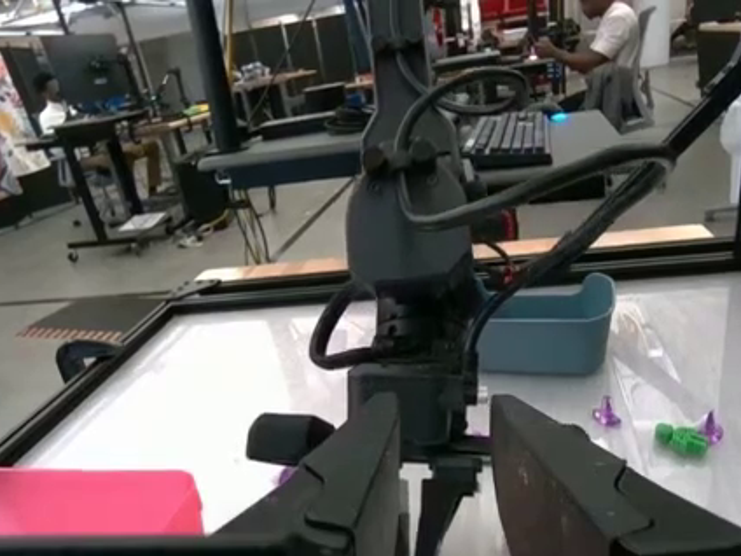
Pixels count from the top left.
(1) What is the projected distance from the fingertips to the pink plastic bin at [2, 500] along the approach direction in inches? Just the number.
Solution: 8.8
(2) side-to-side offset of the blue bin at [547, 331] from fingertips
Give it in inches. Just the number. Positive means right.
Solution: 4.6
(3) Which way, and how far, should the hand shift sideways to be centered on the pink plastic bin at [2, 500] in inches? Just the number. Positive means right.
Solution: -11.1
(4) what is distance of the blue bin at [547, 331] to the camera
Give it in inches. Just the number.
Solution: 18.8
